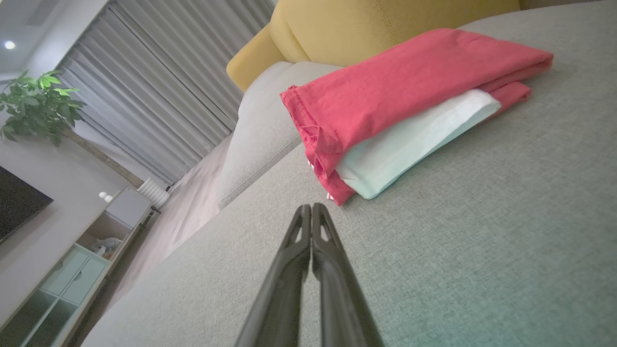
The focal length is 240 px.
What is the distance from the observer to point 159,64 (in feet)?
9.96

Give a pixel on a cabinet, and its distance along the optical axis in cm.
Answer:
(72, 269), 175.2 cm

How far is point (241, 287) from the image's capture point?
23.4 cm

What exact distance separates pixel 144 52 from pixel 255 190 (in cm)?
369.6

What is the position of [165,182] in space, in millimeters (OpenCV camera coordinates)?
(-2311, -158, 3789)

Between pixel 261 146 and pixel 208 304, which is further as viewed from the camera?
pixel 261 146

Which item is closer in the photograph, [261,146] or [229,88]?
[261,146]

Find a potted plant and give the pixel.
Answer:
[33,106]

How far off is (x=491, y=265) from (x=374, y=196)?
0.10m

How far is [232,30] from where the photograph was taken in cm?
301.6

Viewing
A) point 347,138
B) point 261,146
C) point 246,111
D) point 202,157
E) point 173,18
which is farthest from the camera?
point 202,157

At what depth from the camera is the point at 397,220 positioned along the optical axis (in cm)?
17.7

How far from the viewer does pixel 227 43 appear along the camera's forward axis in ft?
10.08

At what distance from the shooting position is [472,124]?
0.17 meters

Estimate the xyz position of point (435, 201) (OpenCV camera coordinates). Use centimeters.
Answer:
(9.1, 0.6, 16.8)

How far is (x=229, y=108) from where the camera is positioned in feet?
11.33

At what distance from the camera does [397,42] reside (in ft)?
1.63

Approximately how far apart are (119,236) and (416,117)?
10.098ft

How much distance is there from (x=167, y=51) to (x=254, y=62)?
1.41 meters
